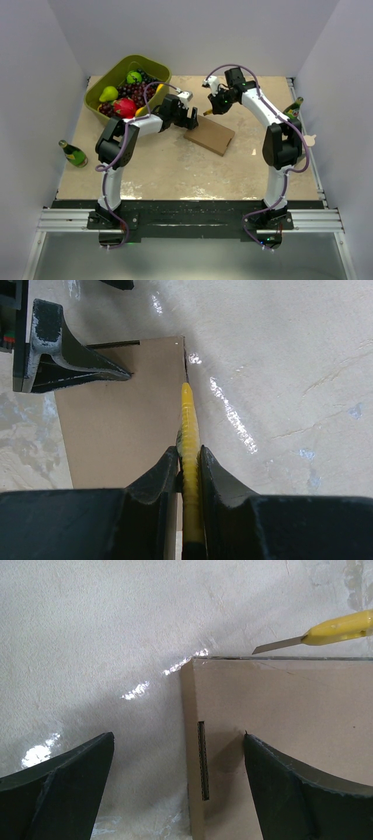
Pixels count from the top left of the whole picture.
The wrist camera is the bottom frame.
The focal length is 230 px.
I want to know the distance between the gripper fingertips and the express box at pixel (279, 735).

roughly 7 centimetres

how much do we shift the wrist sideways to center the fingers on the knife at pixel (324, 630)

7 centimetres right.

